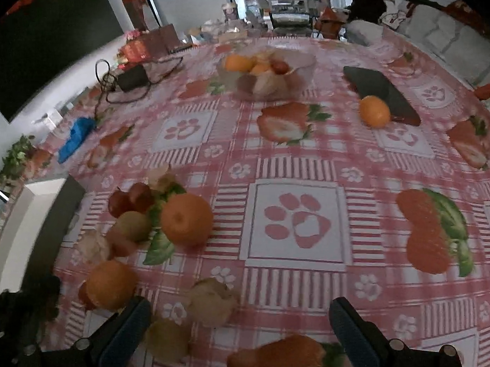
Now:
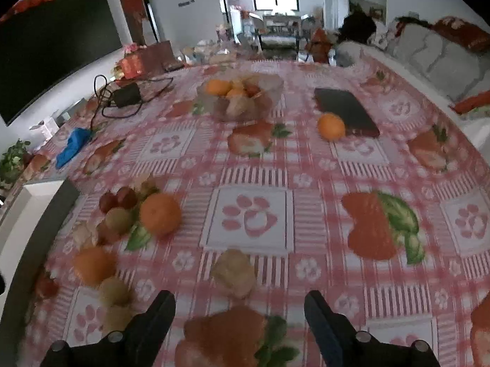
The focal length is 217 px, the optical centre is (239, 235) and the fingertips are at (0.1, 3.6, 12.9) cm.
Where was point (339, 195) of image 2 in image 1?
[392, 194]
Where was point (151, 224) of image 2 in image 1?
[178, 233]
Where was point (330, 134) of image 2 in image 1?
[374, 120]
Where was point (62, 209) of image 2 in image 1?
[67, 211]
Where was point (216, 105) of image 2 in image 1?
[239, 83]
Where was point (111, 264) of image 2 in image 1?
[130, 281]
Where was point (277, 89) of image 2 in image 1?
[308, 66]
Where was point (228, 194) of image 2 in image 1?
[268, 191]
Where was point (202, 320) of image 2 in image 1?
[249, 353]
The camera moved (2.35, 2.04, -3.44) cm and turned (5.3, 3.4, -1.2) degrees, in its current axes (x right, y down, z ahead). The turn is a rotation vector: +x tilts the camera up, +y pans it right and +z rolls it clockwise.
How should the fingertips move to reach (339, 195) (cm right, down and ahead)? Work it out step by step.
Same point in image 1: (392, 194)
Lens distortion: too large to triangulate
Depth by eye ≈ 18.7 cm
Right of the camera ≈ 9.4 cm
Down from the camera ≈ -3.8 cm
From the fingertips = (right, down, depth) - fingertips = (9.4, -3.8, 18.7) - (0.1, 3.6, 12.9) = (9.3, -7.4, 5.8) cm
Between the fingers? no
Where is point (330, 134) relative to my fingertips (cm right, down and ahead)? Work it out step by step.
Same point in image 1: (374, 120)
Lens distortion: too large to triangulate
Depth by eye ≈ 22.0 cm
Right of the camera ≈ 10.7 cm
Down from the camera ≈ -11.9 cm
From the fingertips = (right, down, depth) - fingertips = (10.7, -11.9, 22.0) - (0.1, 3.6, 12.9) = (10.6, -15.5, 9.1) cm
Between the fingers? no
